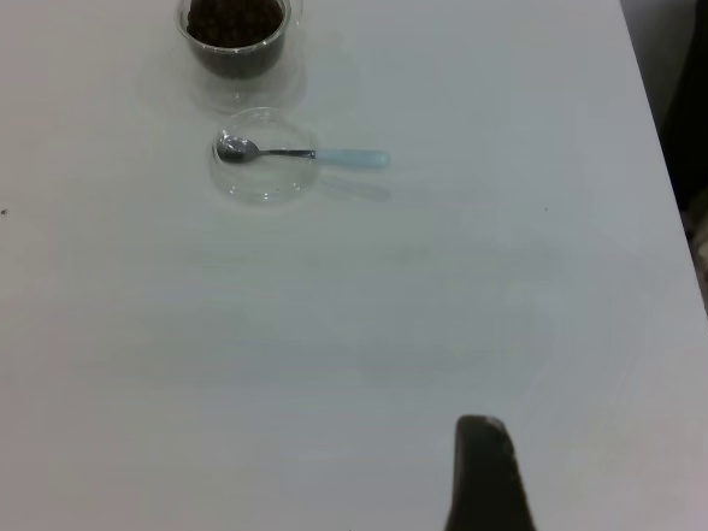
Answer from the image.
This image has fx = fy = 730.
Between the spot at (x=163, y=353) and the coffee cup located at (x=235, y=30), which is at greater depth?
the coffee cup located at (x=235, y=30)
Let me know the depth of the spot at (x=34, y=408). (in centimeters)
47.6 cm
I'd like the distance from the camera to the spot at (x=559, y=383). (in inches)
19.3 in
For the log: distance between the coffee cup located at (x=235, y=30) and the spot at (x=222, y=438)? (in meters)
0.317 m
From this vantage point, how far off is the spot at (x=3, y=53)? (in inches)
24.8 in
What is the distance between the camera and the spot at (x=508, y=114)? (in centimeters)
60.8 cm
